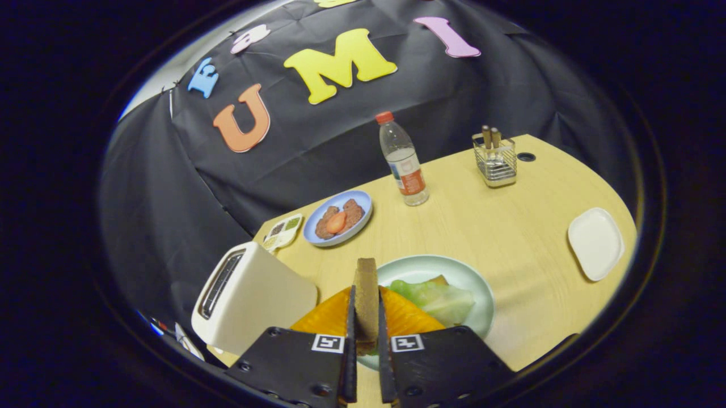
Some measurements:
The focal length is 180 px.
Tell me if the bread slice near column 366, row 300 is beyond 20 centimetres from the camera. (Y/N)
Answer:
N
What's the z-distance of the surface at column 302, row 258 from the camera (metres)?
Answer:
Roughly 0.434 metres from the viewpoint.
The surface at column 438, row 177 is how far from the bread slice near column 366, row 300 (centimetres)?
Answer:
It's about 46.0 centimetres.
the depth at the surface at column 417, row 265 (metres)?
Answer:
Its depth is about 0.260 metres.
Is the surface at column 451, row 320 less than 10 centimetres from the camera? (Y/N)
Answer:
N
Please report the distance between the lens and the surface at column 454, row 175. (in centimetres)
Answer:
It's about 46.0 centimetres away.
